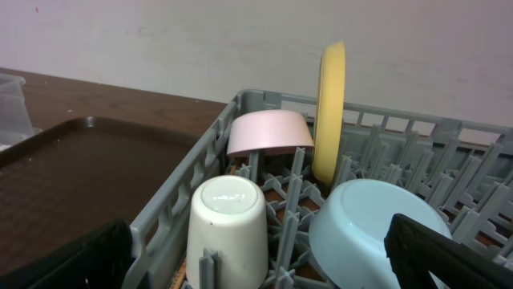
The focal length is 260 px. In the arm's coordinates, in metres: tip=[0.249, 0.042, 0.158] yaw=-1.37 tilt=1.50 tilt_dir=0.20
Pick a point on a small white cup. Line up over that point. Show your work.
Small white cup: at (227, 221)
Spot straight below the gripper: below the picture
Error right in the picture ≈ -0.016 m
Error up in the picture ≈ 0.068 m
Picture right, in the arm's axes = (cos(yaw), sin(yaw)) = (cos(-1.37), sin(-1.37)) = (0.199, -0.980)
Picture up, in the arm's axes = (-sin(yaw), cos(yaw)) = (0.980, 0.199)
Move = error right · picture right + error up · picture up = -0.016 · (0.199, -0.980) + 0.068 · (0.980, 0.199) = (0.063, 0.029) m
Target = tip + move = (0.249, 0.042) + (0.063, 0.029) = (0.312, 0.071) m
Distance to move = √(0.063² + 0.029²) = 0.069 m
Already lined up (within 0.02 m)? 0.069 ≥ 0.02, so no
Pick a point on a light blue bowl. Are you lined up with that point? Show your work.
Light blue bowl: at (349, 225)
Spot straight below the gripper: below the picture
Error right in the picture ≈ 0.079 m
Error up in the picture ≈ 0.083 m
Picture right, in the arm's axes = (cos(yaw), sin(yaw)) = (cos(-1.37), sin(-1.37)) = (0.199, -0.980)
Picture up, in the arm's axes = (-sin(yaw), cos(yaw)) = (0.980, 0.199)
Move = error right · picture right + error up · picture up = 0.079 · (0.199, -0.980) + 0.083 · (0.980, 0.199) = (0.097, -0.061) m
Target = tip + move = (0.249, 0.042) + (0.097, -0.061) = (0.346, -0.019) m
Distance to move = √(0.097² + (-0.061)²) = 0.115 m
Lined up (within 0.02 m)? 0.115 ≥ 0.02, so no
